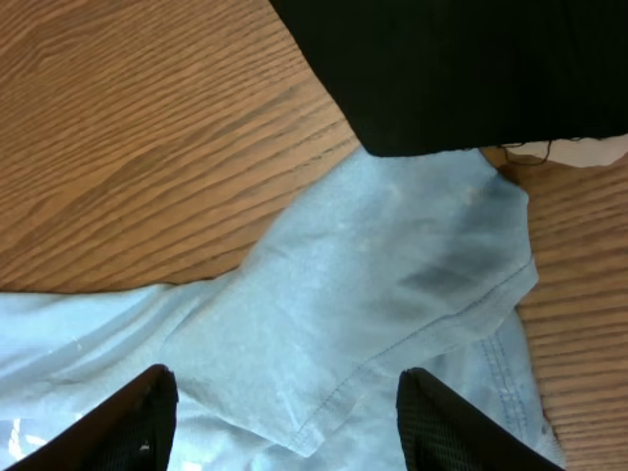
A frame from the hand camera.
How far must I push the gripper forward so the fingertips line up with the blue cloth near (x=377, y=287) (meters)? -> The forward offset of the blue cloth near (x=377, y=287) from the gripper's fingertips along the approach axis is 0.123 meters.
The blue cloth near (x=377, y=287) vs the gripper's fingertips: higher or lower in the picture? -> In the picture, the blue cloth near (x=377, y=287) appears higher than the gripper's fingertips.
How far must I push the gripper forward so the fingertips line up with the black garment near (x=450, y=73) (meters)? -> The forward offset of the black garment near (x=450, y=73) from the gripper's fingertips along the approach axis is 0.038 meters.
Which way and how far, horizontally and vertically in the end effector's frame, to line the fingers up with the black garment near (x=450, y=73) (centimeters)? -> The sideways and vertical offset from the gripper's axis to the black garment near (x=450, y=73) is 4.0 centimeters right and 6.4 centimeters up.
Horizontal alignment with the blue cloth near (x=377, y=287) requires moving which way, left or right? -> From the hand's current position, the blue cloth near (x=377, y=287) is to the right.
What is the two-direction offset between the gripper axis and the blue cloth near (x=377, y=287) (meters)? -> The in-plane displacement from the gripper axis to the blue cloth near (x=377, y=287) amounts to 0.048 meters right and 0.049 meters down.
